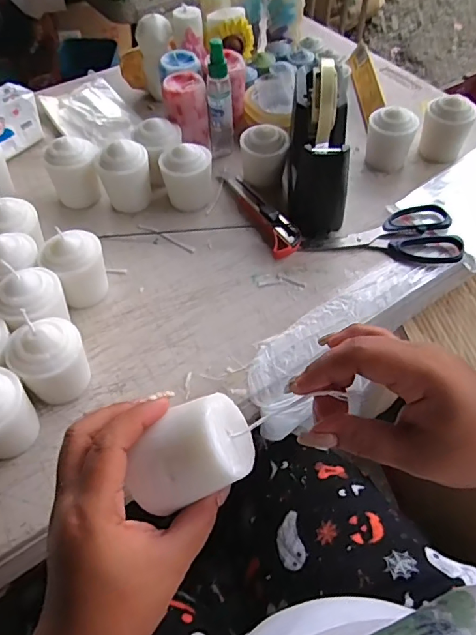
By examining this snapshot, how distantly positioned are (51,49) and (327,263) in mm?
1225

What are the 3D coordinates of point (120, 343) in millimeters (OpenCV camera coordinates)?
(-110, 24, 450)

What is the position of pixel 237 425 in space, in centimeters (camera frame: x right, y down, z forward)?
(-0.1, 6.2, 27.6)

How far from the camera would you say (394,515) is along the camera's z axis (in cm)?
48.4

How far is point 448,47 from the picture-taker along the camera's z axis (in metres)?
2.334

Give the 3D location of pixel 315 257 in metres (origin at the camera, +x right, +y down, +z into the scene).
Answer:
(0.083, -0.064, 0.514)

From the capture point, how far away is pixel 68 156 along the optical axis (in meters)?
0.520

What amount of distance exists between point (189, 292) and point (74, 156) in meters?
0.200

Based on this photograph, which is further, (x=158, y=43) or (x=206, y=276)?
(x=158, y=43)

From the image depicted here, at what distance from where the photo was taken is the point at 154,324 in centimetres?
46.2

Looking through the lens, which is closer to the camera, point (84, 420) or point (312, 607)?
point (84, 420)

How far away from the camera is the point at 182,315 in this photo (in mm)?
468

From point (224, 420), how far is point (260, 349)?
0.590 ft

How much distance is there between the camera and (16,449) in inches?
14.95

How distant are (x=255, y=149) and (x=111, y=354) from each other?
0.279 m

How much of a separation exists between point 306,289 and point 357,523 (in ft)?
0.768

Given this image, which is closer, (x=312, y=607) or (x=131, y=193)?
(x=312, y=607)

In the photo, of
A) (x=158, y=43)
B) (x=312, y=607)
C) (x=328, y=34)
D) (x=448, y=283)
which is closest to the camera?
(x=312, y=607)

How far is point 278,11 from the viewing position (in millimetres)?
694

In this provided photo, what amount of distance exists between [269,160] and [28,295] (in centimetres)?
31.7

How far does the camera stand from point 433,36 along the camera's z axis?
7.897 ft

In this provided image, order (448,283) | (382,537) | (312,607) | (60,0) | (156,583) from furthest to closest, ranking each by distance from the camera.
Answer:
(60,0) → (448,283) → (382,537) → (312,607) → (156,583)

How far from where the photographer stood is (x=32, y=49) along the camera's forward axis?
129.9cm
